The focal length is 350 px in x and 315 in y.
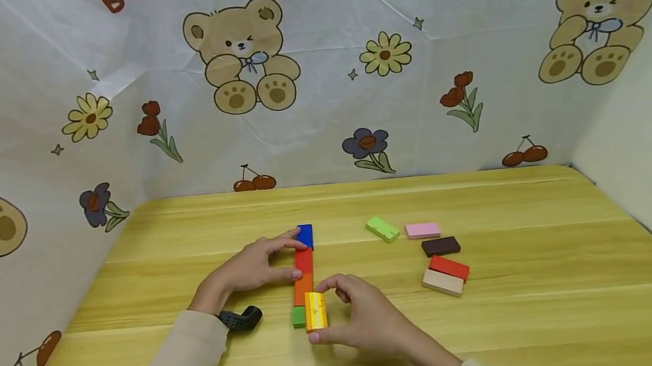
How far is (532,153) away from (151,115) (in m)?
0.83

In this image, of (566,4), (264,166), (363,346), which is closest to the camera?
(363,346)

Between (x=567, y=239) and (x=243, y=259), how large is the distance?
0.57 meters

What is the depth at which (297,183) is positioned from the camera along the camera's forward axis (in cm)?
80.3

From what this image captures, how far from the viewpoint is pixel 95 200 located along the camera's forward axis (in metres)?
0.64

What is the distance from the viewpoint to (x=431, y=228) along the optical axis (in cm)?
65.9

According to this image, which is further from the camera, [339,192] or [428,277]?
[339,192]

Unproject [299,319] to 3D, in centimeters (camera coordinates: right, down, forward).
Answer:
(-4.0, 22.5, 53.6)

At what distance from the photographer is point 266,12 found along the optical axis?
21.16 inches

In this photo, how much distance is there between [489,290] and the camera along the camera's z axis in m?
0.56

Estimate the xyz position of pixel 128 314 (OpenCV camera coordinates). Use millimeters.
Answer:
(-322, 236, 580)

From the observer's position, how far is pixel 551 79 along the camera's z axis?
657mm

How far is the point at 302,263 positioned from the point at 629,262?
1.793 feet

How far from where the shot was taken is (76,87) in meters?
0.48

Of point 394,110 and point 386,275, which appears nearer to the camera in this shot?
point 386,275

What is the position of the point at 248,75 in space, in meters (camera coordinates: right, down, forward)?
(-0.141, -0.218, 0.613)

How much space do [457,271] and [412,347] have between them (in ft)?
0.67

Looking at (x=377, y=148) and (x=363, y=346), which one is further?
(x=377, y=148)

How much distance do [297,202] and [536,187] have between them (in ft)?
1.68

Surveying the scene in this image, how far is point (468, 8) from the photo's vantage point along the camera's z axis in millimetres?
543

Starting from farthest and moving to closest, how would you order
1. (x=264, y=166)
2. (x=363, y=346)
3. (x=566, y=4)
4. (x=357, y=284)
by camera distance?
(x=264, y=166) → (x=566, y=4) → (x=357, y=284) → (x=363, y=346)

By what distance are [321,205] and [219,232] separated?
212 mm

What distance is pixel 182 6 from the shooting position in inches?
20.48
